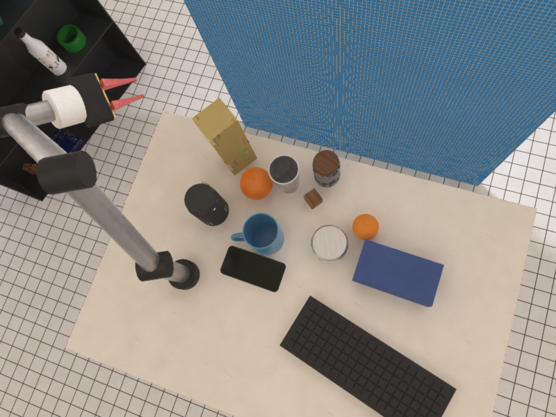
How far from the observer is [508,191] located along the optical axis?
1.678m

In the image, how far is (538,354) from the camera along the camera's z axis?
152.9 centimetres

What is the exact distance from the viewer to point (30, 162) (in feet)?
6.448

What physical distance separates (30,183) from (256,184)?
1418 millimetres

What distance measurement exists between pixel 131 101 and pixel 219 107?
0.649 feet

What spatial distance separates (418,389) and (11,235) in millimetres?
1787

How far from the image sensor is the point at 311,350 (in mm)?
968

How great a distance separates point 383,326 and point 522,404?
0.898 m

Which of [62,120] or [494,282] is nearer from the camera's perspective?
[62,120]

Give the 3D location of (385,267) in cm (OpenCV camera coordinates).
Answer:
(23.3, 12.9, 95.4)

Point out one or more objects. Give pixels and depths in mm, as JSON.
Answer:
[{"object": "box", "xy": [225, 135], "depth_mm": 918}, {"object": "mug", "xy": [261, 234], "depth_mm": 1058}, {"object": "jar", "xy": [326, 168], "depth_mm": 978}, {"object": "block", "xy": [313, 199], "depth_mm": 1033}]

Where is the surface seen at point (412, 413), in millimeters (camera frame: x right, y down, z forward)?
(278, 425, 908)

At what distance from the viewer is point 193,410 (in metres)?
1.638

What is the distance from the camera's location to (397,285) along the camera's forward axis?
37.06 inches

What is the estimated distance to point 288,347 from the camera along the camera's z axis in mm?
976

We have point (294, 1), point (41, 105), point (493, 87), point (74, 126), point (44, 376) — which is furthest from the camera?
point (74, 126)

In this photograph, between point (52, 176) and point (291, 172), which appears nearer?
point (52, 176)

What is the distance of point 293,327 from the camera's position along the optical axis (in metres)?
0.985
